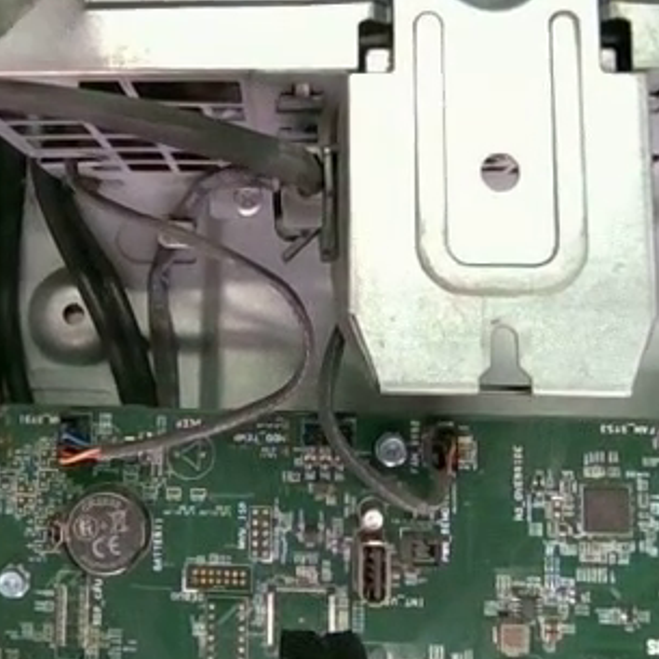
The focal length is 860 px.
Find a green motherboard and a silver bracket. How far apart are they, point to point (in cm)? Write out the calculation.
Green motherboard: pixel (606, 597), depth: about 20.4 cm
Silver bracket: pixel (500, 150), depth: about 13.6 cm
Offset across the image: about 11.1 cm
Depth offset = 20.4 - 13.6 = 6.8 cm
Straight-line distance = sqrt(offset across the image^2 + depth offset^2) = sqrt(11.1^2 + 6.8^2) = 13.0 cm
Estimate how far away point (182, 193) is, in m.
0.233
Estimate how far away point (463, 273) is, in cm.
13.4
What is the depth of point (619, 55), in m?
0.142
